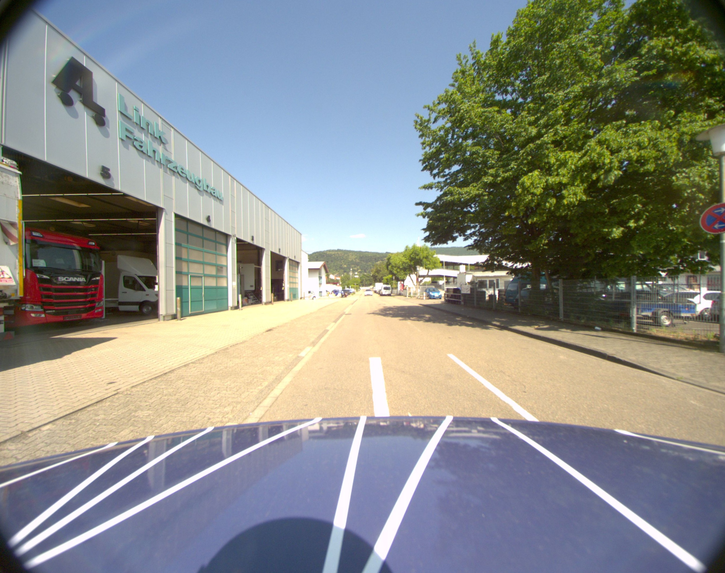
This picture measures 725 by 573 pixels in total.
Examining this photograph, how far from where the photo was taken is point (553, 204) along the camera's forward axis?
704 cm

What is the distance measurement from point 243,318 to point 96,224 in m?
24.6

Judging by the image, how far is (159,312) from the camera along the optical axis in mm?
13165

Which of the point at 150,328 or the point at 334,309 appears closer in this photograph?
the point at 150,328

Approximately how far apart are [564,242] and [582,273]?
1858 millimetres

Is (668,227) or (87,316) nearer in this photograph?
(668,227)

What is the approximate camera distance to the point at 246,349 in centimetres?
695

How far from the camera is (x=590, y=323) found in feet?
26.7

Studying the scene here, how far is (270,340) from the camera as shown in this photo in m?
8.17

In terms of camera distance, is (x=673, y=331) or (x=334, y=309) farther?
(x=334, y=309)

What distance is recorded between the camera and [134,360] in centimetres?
567

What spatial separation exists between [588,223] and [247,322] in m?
13.2

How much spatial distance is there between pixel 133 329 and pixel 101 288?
2195 millimetres

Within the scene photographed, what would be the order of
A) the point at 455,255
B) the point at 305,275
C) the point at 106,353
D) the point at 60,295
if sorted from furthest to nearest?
1. the point at 455,255
2. the point at 305,275
3. the point at 60,295
4. the point at 106,353

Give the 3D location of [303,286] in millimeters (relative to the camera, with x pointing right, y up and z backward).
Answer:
(-7989, 340, -33500)

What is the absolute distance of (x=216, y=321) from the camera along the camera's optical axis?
1233 centimetres

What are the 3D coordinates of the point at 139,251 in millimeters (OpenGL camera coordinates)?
(-29725, 5053, -33691)

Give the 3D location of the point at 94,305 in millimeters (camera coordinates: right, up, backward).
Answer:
(-10099, -594, -9552)

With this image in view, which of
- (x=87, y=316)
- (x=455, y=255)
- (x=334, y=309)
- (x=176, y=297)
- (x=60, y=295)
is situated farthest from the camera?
(x=455, y=255)

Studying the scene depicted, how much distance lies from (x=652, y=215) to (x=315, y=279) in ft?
136

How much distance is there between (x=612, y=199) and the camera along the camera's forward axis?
6998 mm

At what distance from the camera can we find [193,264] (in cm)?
1280

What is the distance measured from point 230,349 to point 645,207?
38.4 ft
